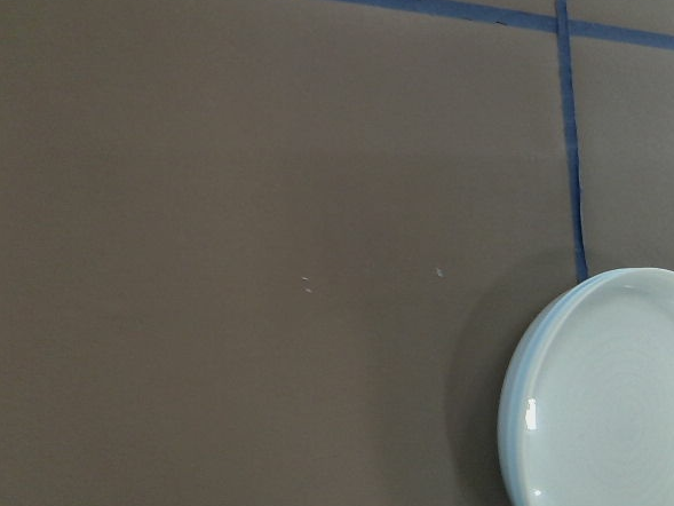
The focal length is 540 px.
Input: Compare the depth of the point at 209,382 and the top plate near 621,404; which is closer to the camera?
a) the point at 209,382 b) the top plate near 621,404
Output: a)
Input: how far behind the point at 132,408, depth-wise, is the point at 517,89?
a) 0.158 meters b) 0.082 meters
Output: b)
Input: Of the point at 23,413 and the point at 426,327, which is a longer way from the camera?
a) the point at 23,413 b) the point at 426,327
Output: b)
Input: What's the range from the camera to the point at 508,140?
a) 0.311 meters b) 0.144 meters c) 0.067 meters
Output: a)
